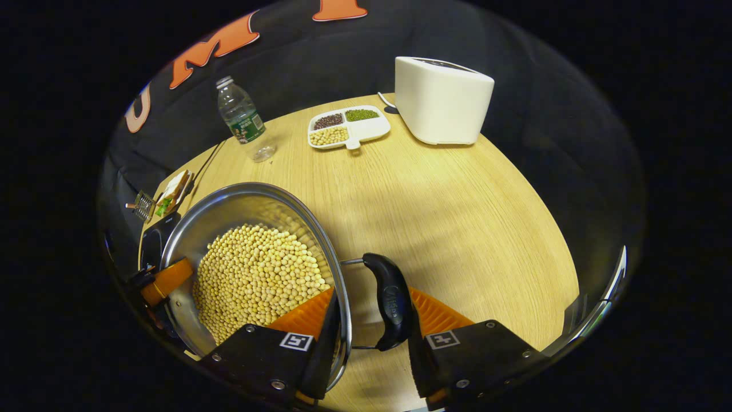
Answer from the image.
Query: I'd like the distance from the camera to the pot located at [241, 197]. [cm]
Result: Approx. 16.6 cm
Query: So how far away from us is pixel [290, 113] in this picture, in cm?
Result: Approx. 39.5 cm
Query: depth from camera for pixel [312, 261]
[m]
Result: Approx. 0.169 m
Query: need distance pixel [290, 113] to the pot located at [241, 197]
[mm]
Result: Approx. 366 mm
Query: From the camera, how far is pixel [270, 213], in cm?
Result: Approx. 18.1 cm
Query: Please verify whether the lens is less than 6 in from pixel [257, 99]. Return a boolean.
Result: False
